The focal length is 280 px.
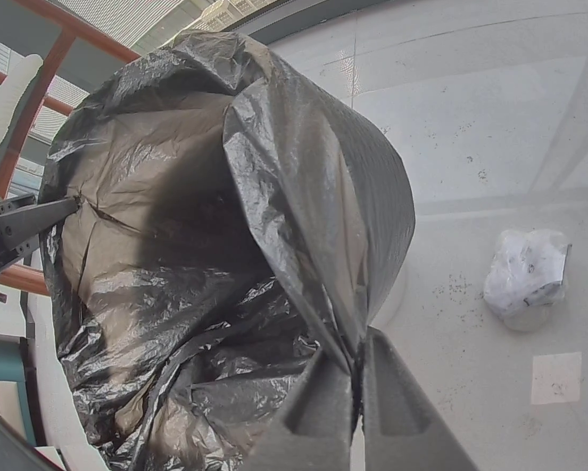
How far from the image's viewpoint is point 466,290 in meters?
0.297

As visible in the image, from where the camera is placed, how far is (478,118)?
0.986ft

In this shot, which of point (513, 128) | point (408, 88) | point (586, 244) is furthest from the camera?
point (408, 88)

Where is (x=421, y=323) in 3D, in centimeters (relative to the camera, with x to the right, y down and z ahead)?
(15.7, 11.7, 32.6)

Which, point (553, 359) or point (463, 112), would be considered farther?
point (463, 112)

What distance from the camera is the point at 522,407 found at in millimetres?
236

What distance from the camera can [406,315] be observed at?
0.339 meters

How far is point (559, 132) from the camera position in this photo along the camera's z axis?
0.231 metres

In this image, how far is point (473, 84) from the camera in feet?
1.001

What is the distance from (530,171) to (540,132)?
59mm

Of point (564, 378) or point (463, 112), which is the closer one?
point (564, 378)

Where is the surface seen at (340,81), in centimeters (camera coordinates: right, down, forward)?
(7.6, -27.9, 45.3)

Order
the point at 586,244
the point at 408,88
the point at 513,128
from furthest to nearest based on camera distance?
the point at 408,88 → the point at 513,128 → the point at 586,244

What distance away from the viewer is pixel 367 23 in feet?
1.430

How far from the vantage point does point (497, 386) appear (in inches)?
10.16

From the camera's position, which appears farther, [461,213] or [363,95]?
[363,95]

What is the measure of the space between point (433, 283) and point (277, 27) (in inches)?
24.90

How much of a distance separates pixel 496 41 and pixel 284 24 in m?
0.464

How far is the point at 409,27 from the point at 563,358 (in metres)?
0.566

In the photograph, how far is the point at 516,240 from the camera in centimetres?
23.9

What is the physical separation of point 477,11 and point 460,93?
18.1 centimetres

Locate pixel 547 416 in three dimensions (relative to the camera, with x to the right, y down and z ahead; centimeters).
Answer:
(27.6, 23.4, 21.4)

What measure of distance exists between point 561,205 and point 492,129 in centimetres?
13.7
